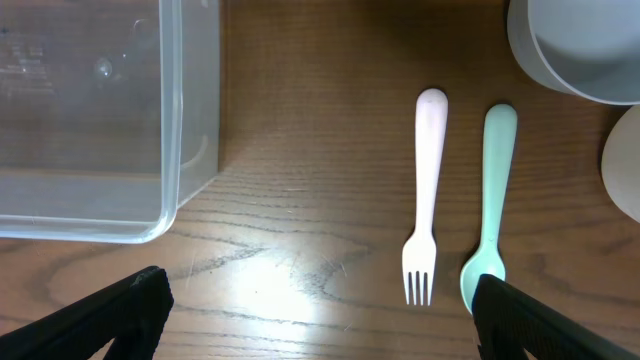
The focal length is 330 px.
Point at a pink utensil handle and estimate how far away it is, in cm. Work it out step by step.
Location: (432, 108)
Opposite edges: (427, 231), (432, 89)
Span in the image = sqrt((432 - 427)^2 + (231 - 89)^2) = 142 px
Actual span: about 10.4 cm
Distance from the camera = focal length * actual span / span in the image = 330 * 10.4 / 142 = 24.2 cm
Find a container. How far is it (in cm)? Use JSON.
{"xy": [110, 61], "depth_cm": 23.7}
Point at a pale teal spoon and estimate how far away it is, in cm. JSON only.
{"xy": [501, 120], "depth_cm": 22.6}
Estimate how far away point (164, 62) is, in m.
0.231
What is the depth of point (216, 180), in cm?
25.0
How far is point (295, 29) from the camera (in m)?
0.228
